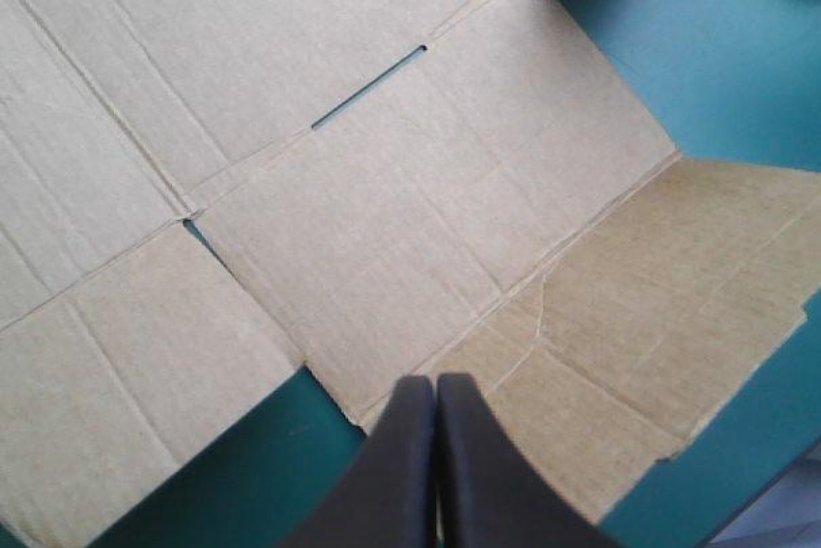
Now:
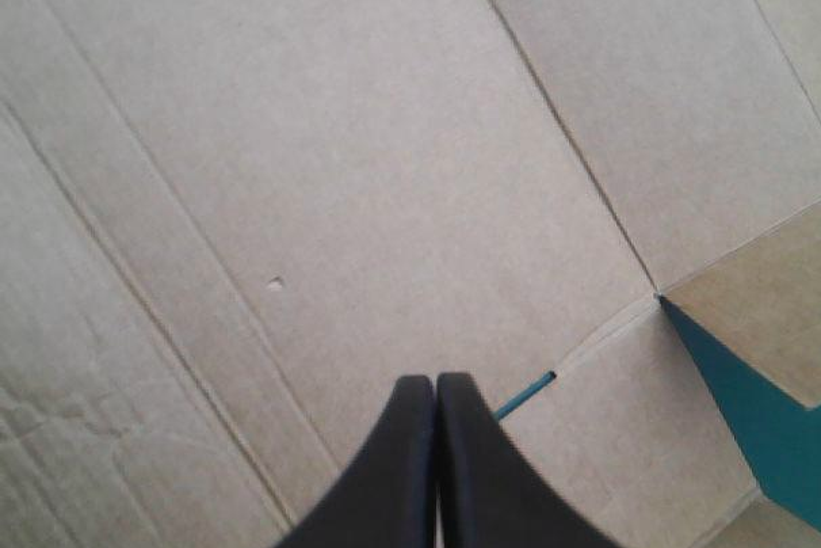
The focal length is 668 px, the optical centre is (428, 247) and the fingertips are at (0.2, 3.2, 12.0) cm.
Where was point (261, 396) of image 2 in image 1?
[131, 74]
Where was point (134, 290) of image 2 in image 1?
out of view
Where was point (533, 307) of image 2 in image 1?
out of view
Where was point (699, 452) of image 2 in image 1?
[599, 115]
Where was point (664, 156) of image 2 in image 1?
out of view
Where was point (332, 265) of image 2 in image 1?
out of view
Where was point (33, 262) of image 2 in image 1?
out of view
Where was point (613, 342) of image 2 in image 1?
[485, 13]
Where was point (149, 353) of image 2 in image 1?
[28, 39]
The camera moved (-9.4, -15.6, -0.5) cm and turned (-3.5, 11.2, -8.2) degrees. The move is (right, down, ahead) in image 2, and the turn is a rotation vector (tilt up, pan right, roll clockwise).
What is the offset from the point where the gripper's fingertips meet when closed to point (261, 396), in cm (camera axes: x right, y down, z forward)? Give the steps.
In image 1: (131, 74)
Lens distortion: small
Corrected for the turn = (131, 74) rotated by (3.5, -11.2, 8.2) degrees = (-15, -50)
Parallax in y = -50 - 396 = -446 px
Pixels from centre = -50 - 247 = -297 px
Depth = (focal length · move down - pixels from centre · move ahead) / parallax = (668 · (-15.6) - (-297) · (-0.5)) / (-446) = (-10420.8 - 148.5) / (-446) = -10569.3 / (-446) = 23.7 cm
Right of the camera = (x - centre x) · depth / focal length = (261 - 428) · 23.7 / 668 = -5.9 cm
Down from the camera = (y - centre y) · depth / focal length = (396 - 247) · 23.7 / 668 = 5.3 cm
From the fingertips = (right, down, depth) - fingertips = (-5.9, 5.3, 23.7) - (0.2, 3.2, 12.0) = (-6.1, 2.1, 11.7) cm
Between the fingers? no
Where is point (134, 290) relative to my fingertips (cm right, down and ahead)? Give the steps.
In image 1: out of view, so can't triangulate
Depth ≈ 22.7 cm
Right of the camera = (x - centre x) · depth / focal length = (134 - 428) · 22.7 / 668 = -10.0 cm
Down from the camera = (y - centre y) · depth / focal length = (290 - 247) · 22.7 / 668 = 1.5 cm
From the fingertips = (right, down, depth) - fingertips = (-10.0, 1.5, 22.7) - (0.2, 3.2, 12.0) = (-10.2, -1.7, 10.7) cm
Between the fingers? no
